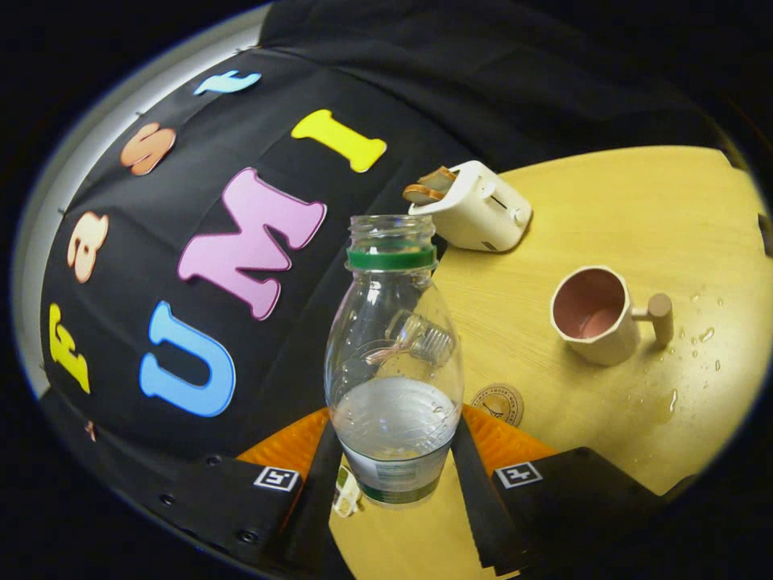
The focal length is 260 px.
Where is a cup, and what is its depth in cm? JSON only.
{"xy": [594, 313], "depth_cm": 24.1}
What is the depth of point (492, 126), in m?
0.72
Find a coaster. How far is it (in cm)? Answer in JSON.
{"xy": [499, 402], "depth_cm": 30.9}
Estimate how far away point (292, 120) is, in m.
0.57
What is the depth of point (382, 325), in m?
0.09
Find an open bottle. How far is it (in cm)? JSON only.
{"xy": [393, 363], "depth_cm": 8.7}
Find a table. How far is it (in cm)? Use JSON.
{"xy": [601, 202], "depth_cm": 31.3}
